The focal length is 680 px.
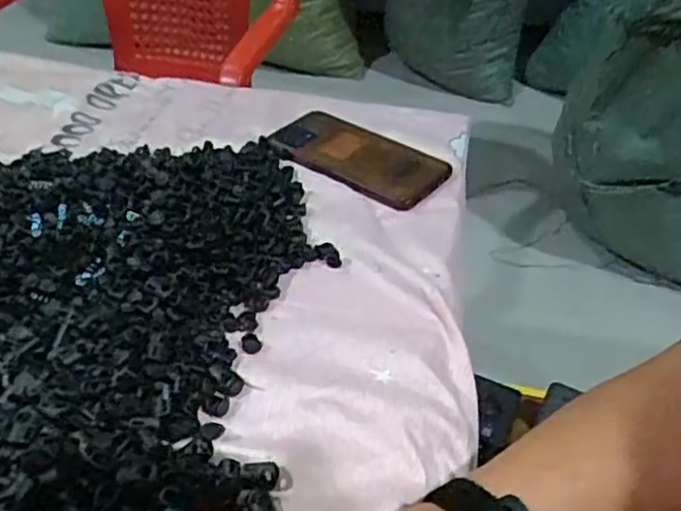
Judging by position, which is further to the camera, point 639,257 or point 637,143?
point 639,257

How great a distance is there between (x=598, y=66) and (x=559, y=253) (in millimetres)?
404

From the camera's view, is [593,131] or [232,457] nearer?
[232,457]

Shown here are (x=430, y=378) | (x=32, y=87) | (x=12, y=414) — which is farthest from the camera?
(x=32, y=87)

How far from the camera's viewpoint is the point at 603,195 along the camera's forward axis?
116.2cm

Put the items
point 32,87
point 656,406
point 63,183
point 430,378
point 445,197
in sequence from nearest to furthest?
point 656,406
point 430,378
point 63,183
point 445,197
point 32,87

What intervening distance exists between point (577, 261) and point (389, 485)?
101.6 cm

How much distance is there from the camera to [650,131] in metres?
1.059

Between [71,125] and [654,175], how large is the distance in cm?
87.6

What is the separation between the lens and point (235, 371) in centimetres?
43.0

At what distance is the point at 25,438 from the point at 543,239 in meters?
1.143

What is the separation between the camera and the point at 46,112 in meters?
0.684

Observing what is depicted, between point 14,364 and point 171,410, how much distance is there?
4.11 inches

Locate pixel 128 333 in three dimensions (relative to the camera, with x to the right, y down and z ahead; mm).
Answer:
(-135, 50, 436)

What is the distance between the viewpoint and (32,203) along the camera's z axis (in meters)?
0.503

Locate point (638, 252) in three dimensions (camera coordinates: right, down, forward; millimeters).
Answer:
(541, -6, 1239)

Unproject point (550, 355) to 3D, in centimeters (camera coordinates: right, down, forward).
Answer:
(36.5, 17.4, 118.6)

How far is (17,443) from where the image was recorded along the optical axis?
0.348 metres

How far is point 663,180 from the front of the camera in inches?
43.02

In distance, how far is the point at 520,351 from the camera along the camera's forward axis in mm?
1190

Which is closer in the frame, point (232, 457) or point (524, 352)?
point (232, 457)

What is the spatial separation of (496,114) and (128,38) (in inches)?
40.97

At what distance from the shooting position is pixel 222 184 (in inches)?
21.05
